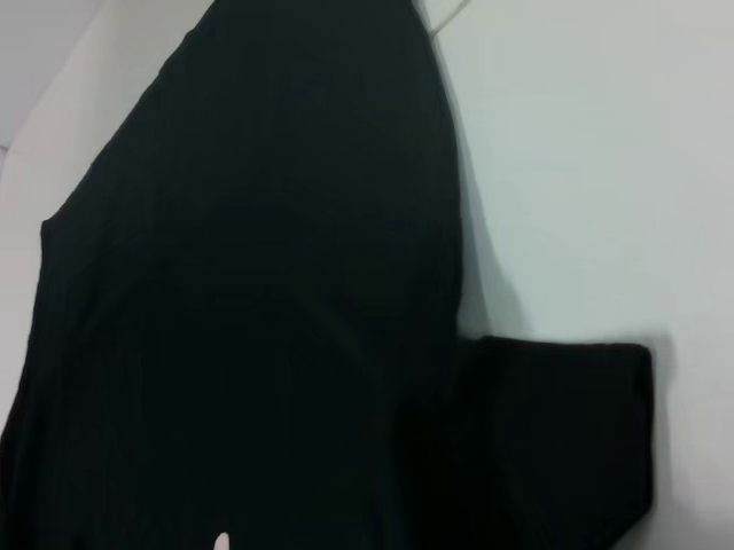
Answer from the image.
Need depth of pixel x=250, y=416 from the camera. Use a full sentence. In camera coordinates, pixel x=250, y=416 has a depth of 34.4 cm.
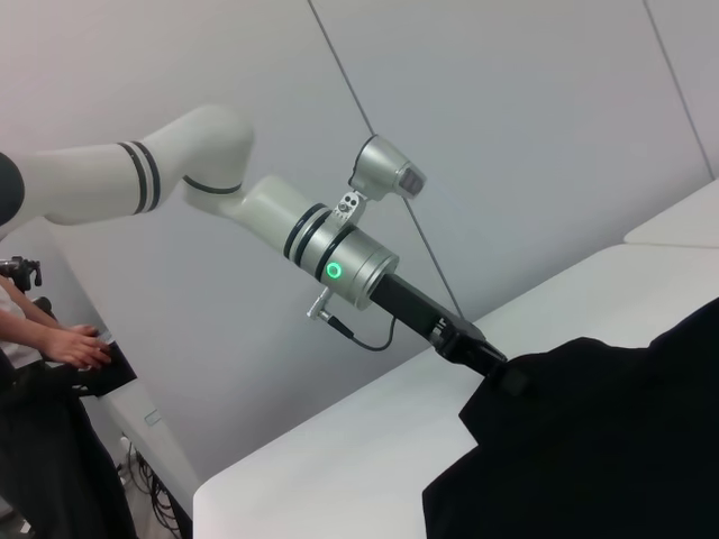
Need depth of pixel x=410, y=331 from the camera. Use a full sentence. In camera coordinates, pixel x=410, y=331 has a depth of 89.9 cm.
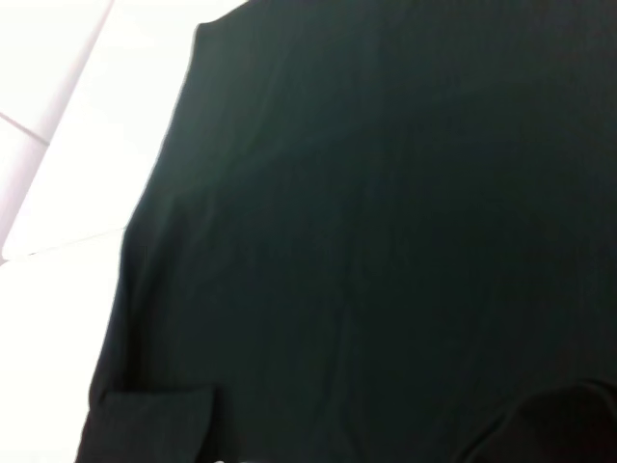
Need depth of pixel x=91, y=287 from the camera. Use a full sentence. In camera coordinates, pixel x=91, y=287 has a depth of 51.4 cm.
